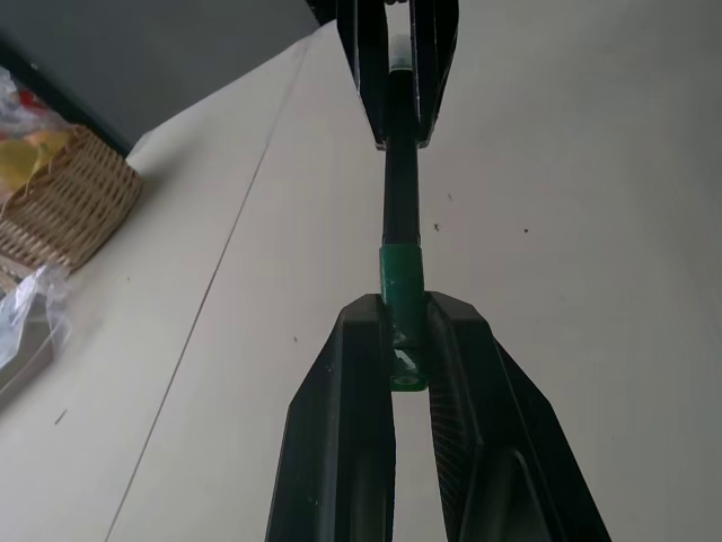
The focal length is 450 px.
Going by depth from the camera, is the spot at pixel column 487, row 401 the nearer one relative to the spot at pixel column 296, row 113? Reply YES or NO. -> YES
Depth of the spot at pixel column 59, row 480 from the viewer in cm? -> Seen from the camera, the spot at pixel column 59, row 480 lies at a depth of 27 cm.
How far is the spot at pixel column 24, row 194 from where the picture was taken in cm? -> From the lens, the spot at pixel column 24, row 194 is about 44 cm away.
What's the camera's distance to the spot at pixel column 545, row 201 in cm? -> The spot at pixel column 545, row 201 is at a depth of 21 cm.
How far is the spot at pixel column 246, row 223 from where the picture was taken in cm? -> The camera sees the spot at pixel column 246, row 223 at a depth of 35 cm.
